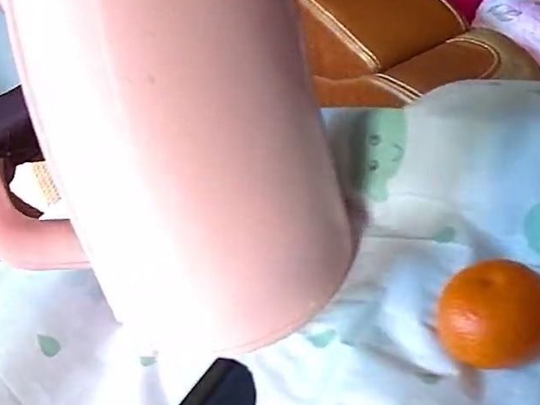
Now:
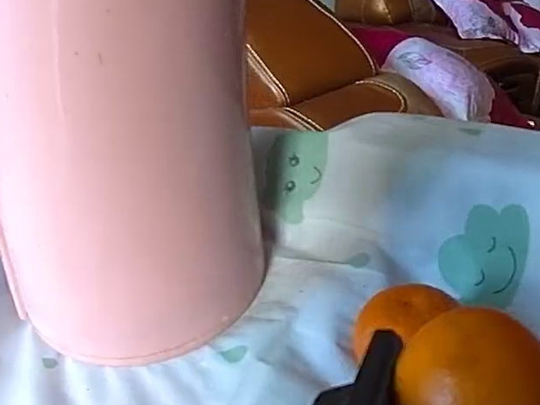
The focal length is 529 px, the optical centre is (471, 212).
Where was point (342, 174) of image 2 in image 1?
[423, 150]
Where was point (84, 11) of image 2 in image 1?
[129, 39]
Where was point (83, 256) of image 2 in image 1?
[167, 263]
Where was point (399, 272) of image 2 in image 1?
[486, 244]
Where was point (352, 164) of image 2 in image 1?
[432, 138]
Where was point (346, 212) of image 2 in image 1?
[429, 187]
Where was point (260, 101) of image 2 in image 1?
[352, 71]
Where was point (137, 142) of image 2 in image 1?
[204, 152]
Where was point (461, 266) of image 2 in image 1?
out of view
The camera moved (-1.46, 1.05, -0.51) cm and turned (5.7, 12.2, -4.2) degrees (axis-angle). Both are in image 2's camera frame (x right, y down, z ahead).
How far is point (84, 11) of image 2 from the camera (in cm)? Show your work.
Match in image 1: (129, 39)
Lens distortion: too large to triangulate
Estimated depth ≈ 12.6 cm
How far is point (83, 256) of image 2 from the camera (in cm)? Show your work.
Match in image 1: (167, 263)
Lens distortion: too large to triangulate
Estimated depth ≈ 16.3 cm
